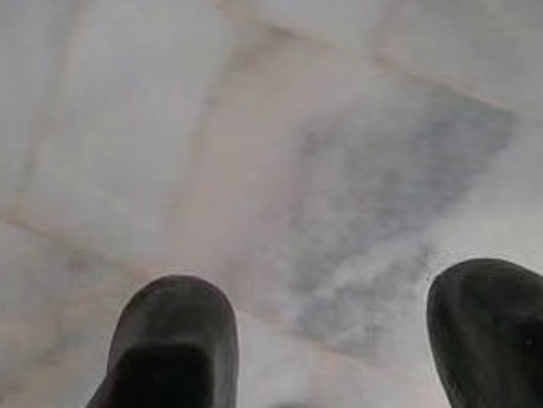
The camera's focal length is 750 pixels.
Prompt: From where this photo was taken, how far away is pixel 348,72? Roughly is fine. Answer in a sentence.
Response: From where the picture was taken, pixel 348,72 is about 26 in away.

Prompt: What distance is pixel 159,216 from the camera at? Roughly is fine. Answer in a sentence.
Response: As far as I can tell, pixel 159,216 is 26 in from the camera.

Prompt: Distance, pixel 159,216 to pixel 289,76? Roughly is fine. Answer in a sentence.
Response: In the real scene, pixel 159,216 and pixel 289,76 are separated by 7 in, point to point.

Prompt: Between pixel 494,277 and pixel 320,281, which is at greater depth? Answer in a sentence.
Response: Ranking pixel 494,277 and pixel 320,281 by depth, the farther comes out as pixel 320,281.

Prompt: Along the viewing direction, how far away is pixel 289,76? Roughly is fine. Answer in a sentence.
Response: The photo places pixel 289,76 at a depth of 26 in.

